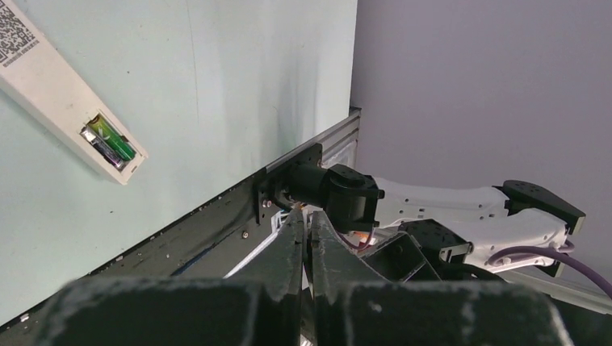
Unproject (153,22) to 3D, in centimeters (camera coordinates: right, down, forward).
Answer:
(-13.0, -12.8, 29.6)

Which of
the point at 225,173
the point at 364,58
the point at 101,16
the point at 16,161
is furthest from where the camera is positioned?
the point at 364,58

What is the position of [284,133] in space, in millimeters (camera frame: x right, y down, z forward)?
(-33, -61, 536)

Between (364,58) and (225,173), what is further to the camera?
(364,58)

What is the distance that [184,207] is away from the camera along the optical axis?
0.381 metres

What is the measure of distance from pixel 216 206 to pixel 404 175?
20.35 inches

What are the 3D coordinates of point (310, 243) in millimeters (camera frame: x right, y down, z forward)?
(1, 21, 103)

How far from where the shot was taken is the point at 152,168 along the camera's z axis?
331 millimetres

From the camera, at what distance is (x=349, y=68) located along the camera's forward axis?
69.9 cm

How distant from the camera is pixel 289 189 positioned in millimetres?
548

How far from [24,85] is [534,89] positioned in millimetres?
727

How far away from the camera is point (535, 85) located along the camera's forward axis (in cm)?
62.0

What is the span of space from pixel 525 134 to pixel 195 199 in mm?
617

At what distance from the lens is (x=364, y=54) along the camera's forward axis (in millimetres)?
754

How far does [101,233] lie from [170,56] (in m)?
0.168

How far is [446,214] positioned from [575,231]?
15.2 cm

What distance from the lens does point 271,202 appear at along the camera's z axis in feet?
1.734

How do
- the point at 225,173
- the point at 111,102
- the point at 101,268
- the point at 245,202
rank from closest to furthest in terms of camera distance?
1. the point at 111,102
2. the point at 101,268
3. the point at 225,173
4. the point at 245,202

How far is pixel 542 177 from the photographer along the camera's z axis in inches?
26.42

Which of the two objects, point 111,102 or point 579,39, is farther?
point 579,39

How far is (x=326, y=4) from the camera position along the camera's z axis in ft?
1.823

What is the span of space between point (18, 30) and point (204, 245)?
28.3 centimetres

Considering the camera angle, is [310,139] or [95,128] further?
[310,139]
